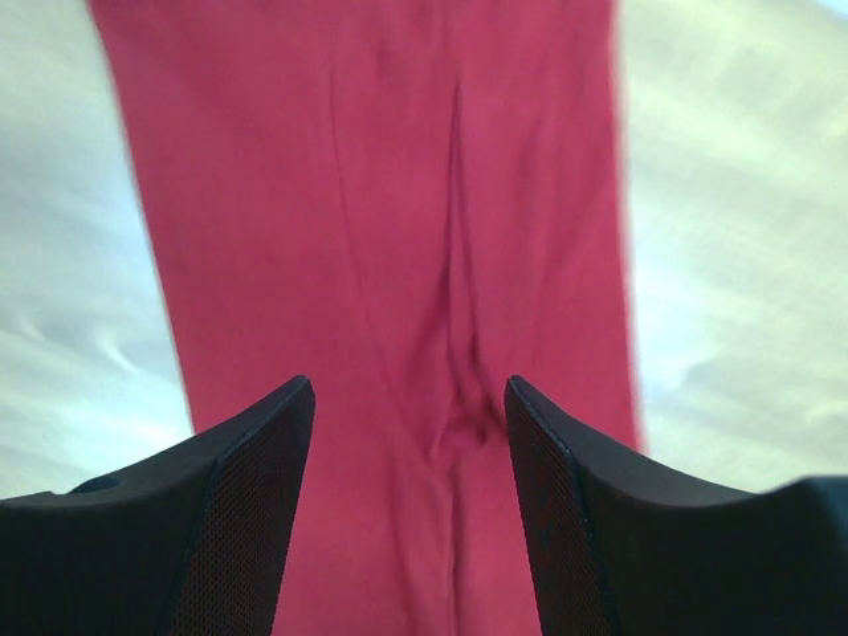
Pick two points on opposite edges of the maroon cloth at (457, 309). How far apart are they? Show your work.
Physical size ≈ 23.5 cm
Opposite edges: (172, 325), (625, 301)
Size in pixels = √((625 - 172)² + (325 - 301)²) = 454 px
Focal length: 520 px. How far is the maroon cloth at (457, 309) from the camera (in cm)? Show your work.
Depth = focal length · physical size / size in pixels = 520 · 23.5 / 454 = 26.9 cm
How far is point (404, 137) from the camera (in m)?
0.255
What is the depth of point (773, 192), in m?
0.297
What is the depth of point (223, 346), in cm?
25.1
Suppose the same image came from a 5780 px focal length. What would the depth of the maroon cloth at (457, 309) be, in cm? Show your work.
Depth = focal length · physical size / size in pixels = 5780 · 23.5 / 454 = 299.2 cm
